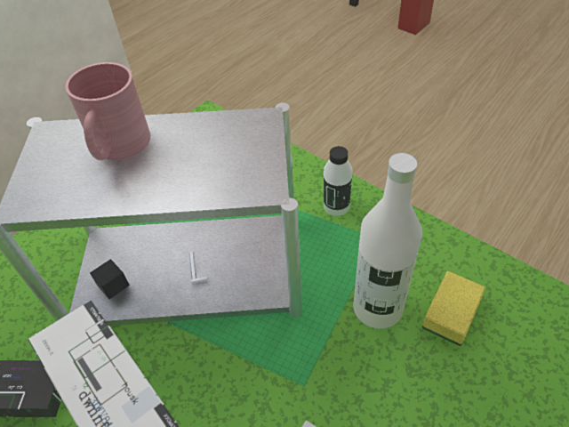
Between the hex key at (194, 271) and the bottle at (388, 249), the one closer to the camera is the bottle.
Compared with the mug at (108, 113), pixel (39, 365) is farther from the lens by 4.4 inches.
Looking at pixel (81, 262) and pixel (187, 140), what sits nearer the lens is pixel (187, 140).
